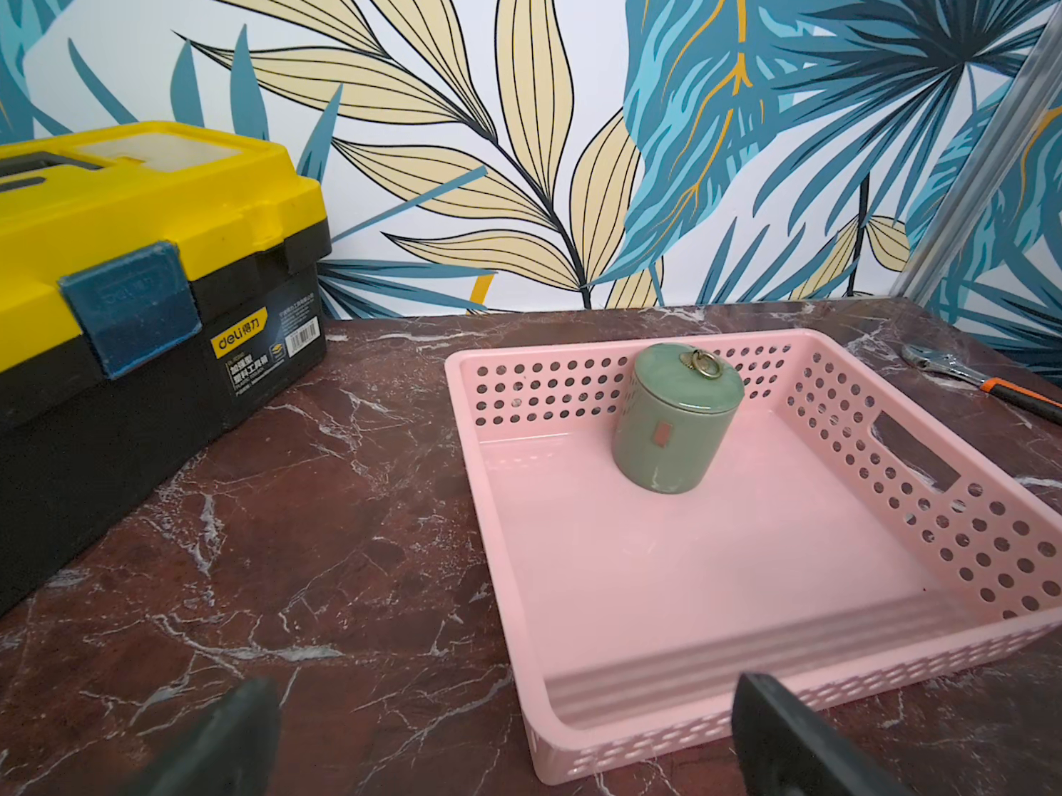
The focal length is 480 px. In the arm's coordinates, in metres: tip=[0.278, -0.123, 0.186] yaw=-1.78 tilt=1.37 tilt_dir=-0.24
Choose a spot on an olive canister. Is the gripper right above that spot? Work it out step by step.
Olive canister: pixel (683, 397)
Where the gripper would land: below the image
Error right in the image ≈ 0.136 m
Error up in the image ≈ 0.227 m
Image right, in the arm's axes = (cos(yaw), sin(yaw)) = (cos(-1.78), sin(-1.78)) = (-0.208, -0.978)
Image up, in the arm's axes = (-sin(yaw), cos(yaw)) = (0.978, -0.208)
Move = error right · image right + error up · image up = 0.136 · (-0.208, -0.978) + 0.227 · (0.978, -0.208) = (0.194, -0.180) m
Target = tip + move = (0.278, -0.123) + (0.194, -0.180) = (0.472, -0.303) m
Distance to move = √(0.194² + (-0.180)²) = 0.265 m
Lined up (within 0.02 m)? 0.265 ≥ 0.02, so no
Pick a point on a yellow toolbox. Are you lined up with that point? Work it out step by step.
Yellow toolbox: pixel (70, 302)
Where the gripper would land: below the image
Error right in the image ≈ -0.222 m
Error up in the image ≈ 0.189 m
Image right, in the arm's axes = (cos(yaw), sin(yaw)) = (cos(-1.78), sin(-1.78)) = (-0.208, -0.978)
Image up, in the arm's axes = (-sin(yaw), cos(yaw)) = (0.978, -0.208)
Move = error right · image right + error up · image up = -0.222 · (-0.208, -0.978) + 0.189 · (0.978, -0.208) = (0.231, 0.178) m
Target = tip + move = (0.278, -0.123) + (0.231, 0.178) = (0.509, 0.055) m
Distance to move = √(0.231² + 0.178²) = 0.292 m
Lined up (within 0.02 m)? 0.292 ≥ 0.02, so no
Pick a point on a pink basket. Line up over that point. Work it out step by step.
Pink basket: pixel (854, 575)
Where the gripper would land: below the image
Error right in the image ≈ 0.271 m
Error up in the image ≈ 0.159 m
Image right, in the arm's axes = (cos(yaw), sin(yaw)) = (cos(-1.78), sin(-1.78)) = (-0.208, -0.978)
Image up, in the arm's axes = (-sin(yaw), cos(yaw)) = (0.978, -0.208)
Move = error right · image right + error up · image up = 0.271 · (-0.208, -0.978) + 0.159 · (0.978, -0.208) = (0.099, -0.298) m
Target = tip + move = (0.278, -0.123) + (0.099, -0.298) = (0.377, -0.421) m
Distance to move = √(0.099² + (-0.298)²) = 0.314 m
Lined up before moving (within 0.02 m)? 0.314 ≥ 0.02, so no
